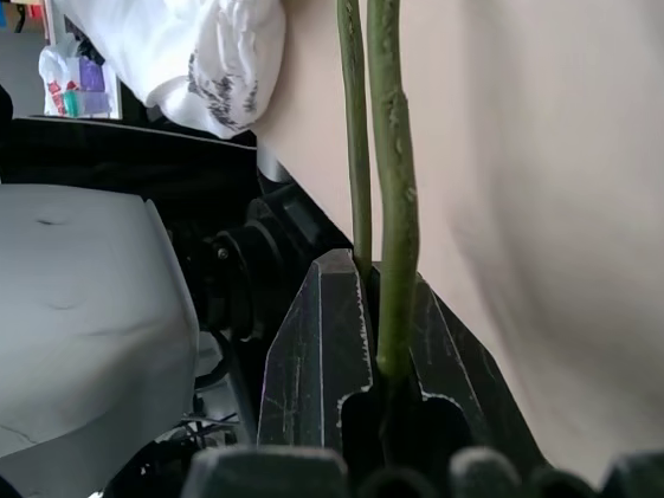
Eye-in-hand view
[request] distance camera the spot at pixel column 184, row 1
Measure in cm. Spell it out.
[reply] twenty-one centimetres
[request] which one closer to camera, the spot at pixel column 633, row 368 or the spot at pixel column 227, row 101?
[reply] the spot at pixel column 633, row 368
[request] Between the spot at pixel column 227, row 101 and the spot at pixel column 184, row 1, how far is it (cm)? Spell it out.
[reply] six centimetres
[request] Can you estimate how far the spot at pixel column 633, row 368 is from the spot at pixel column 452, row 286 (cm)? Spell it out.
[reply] five centimetres
